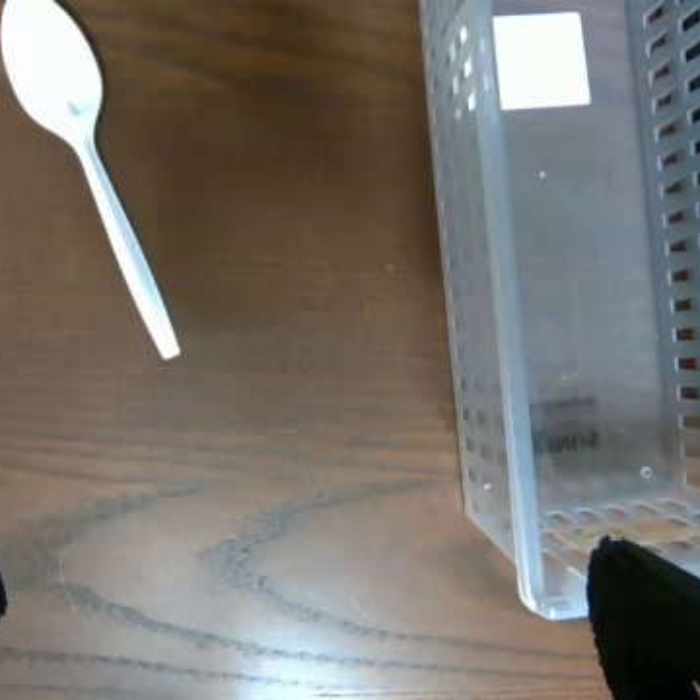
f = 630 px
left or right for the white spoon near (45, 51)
The white spoon near (45, 51)? left.
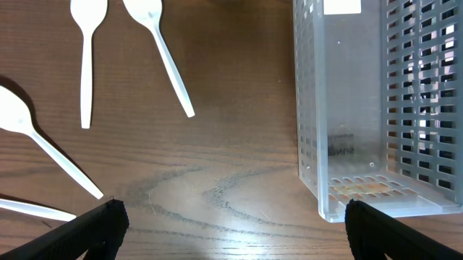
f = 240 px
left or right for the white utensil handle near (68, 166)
The white utensil handle near (68, 166)? left.
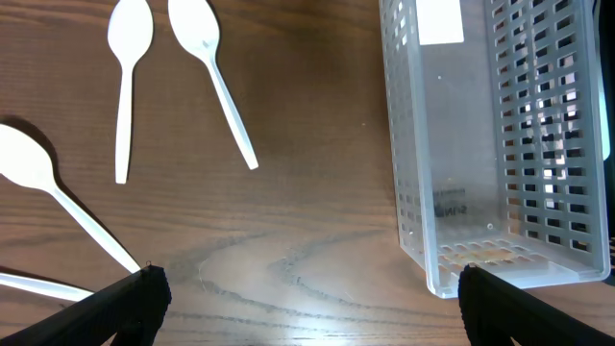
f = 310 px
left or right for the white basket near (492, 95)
The white basket near (492, 95)? right.
